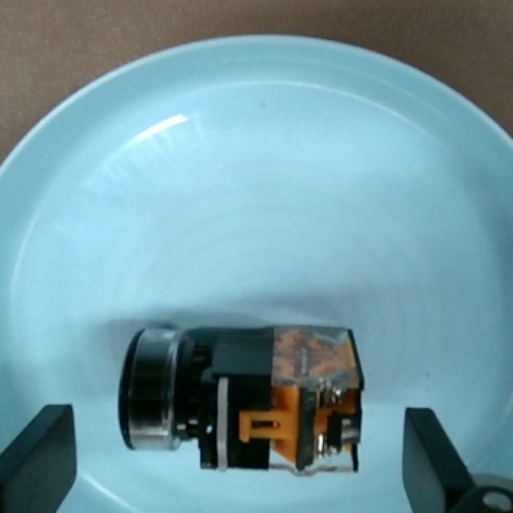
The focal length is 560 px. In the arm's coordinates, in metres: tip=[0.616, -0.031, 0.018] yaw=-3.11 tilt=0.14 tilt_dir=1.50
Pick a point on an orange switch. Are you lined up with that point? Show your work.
Orange switch: at (248, 401)
Going straight down, the gripper lands at: (239, 437)
Gap right in the picture: about 0.004 m
Gap up in the picture: about 0.019 m
Picture right, in the arm's axes = (cos(yaw), sin(yaw)) = (cos(-3.11), sin(-3.11)) = (-1.000, -0.032)
Picture up, in the arm's axes = (-sin(yaw), cos(yaw)) = (0.032, -1.000)
Move = gap right * picture right + gap up * picture up = 0.004 * (-1.000, -0.032) + 0.019 * (0.032, -1.000) = (-0.003, -0.019) m
Goal = tip + move = (0.616, -0.031) + (-0.003, -0.019) = (0.613, -0.050) m
Distance to move = sqrt((-0.003)^2 + (-0.019)^2) = 0.019 m
Lined up (within 0.02 m)? 0.019 < 0.02, so yes
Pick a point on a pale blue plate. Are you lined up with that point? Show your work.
Pale blue plate: at (69, 206)
Going straight down, the gripper lands at: (239, 437)
Gap right in the picture: about -0.050 m
Gap up in the picture: about 0.067 m
Picture right, in the arm's axes = (cos(yaw), sin(yaw)) = (cos(-3.11), sin(-3.11)) = (-1.000, -0.032)
Picture up, in the arm's axes = (-sin(yaw), cos(yaw)) = (0.032, -1.000)
Move = gap right * picture right + gap up * picture up = -0.050 * (-1.000, -0.032) + 0.067 * (0.032, -1.000) = (0.052, -0.065) m
Goal = tip + move = (0.616, -0.031) + (0.052, -0.065) = (0.668, -0.096) m
Distance to move = sqrt(0.052^2 + (-0.065)^2) = 0.083 m
Lined up (within 0.02 m)? 0.083 >= 0.02, so no
